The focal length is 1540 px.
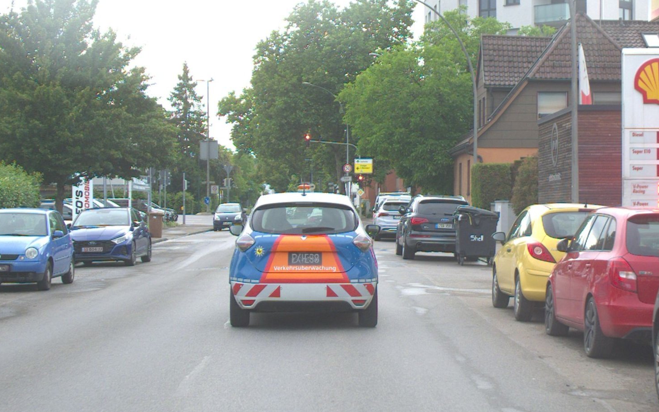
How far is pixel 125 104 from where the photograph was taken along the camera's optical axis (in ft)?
170

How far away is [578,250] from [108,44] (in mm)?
36551

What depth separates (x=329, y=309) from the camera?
661 inches

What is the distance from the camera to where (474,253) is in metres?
37.8

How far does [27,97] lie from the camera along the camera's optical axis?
50.2m

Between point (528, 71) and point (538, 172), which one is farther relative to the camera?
point (528, 71)

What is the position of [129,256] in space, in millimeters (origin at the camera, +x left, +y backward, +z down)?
(4809, -37017, 1193)

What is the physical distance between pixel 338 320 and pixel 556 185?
98.7ft

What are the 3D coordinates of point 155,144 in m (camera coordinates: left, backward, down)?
(5.97, -53.07, -2.10)

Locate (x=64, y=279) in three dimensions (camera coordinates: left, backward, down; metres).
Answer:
(4.69, -27.27, 1.28)

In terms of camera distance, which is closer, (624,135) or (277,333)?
(277,333)

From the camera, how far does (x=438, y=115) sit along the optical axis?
71.5 m

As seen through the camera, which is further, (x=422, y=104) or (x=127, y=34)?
(x=422, y=104)

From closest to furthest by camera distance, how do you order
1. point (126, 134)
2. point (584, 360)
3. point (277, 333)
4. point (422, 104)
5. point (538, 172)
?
1. point (584, 360)
2. point (277, 333)
3. point (126, 134)
4. point (538, 172)
5. point (422, 104)

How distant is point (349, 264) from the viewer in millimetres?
16829

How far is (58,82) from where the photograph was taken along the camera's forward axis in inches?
1933

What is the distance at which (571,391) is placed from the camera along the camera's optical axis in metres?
12.2

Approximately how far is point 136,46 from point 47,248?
24907mm

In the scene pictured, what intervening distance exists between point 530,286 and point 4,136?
3355cm

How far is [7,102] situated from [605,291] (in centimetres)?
3849

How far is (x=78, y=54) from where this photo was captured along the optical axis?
170 ft

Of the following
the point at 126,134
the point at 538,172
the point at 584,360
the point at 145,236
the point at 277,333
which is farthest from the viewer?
the point at 538,172

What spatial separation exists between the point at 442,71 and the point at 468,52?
93.3 inches
